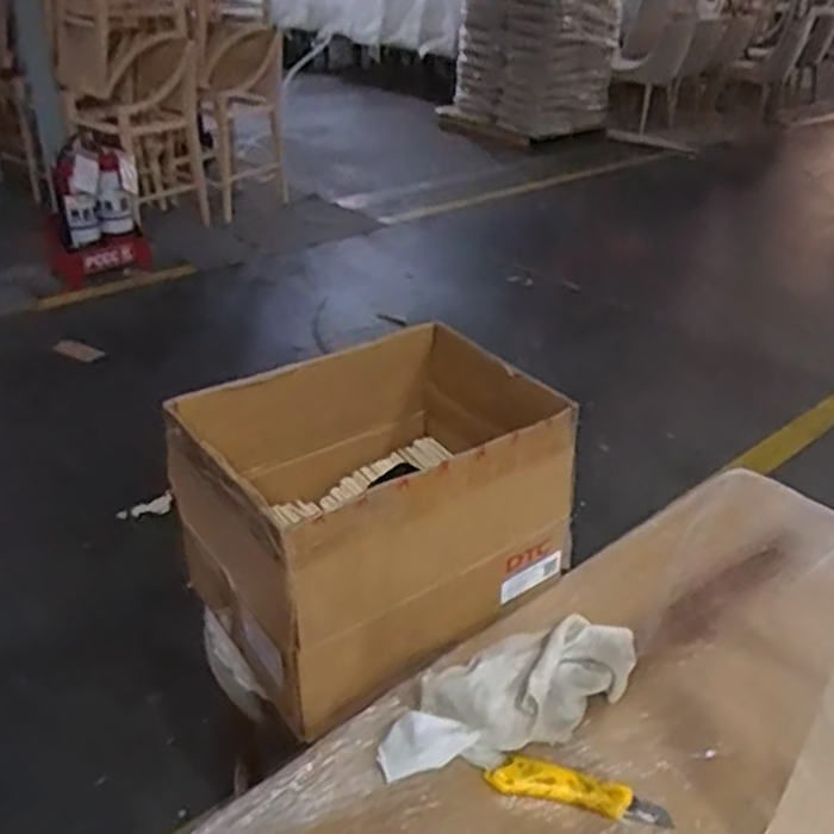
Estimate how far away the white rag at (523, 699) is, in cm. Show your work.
Edges: (377, 750), (636, 658)
Physical size parallel to the image plane ≈ 28.7 cm
Apparent size = sqrt((636 - 377)^2 + (750 - 658)^2) = 275 px
Focal length ≈ 840 px
Distance = focal length * physical size / apparent size = 840 * 28.7 / 275 = 87.7 cm
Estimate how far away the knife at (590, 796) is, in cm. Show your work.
Edges: (484, 772), (668, 814)
Physical size parallel to the image plane ≈ 18.1 cm
Apparent size = sqrt((668 - 484)^2 + (814 - 772)^2) = 189 px
Distance = focal length * physical size / apparent size = 840 * 18.1 / 189 = 80.4 cm
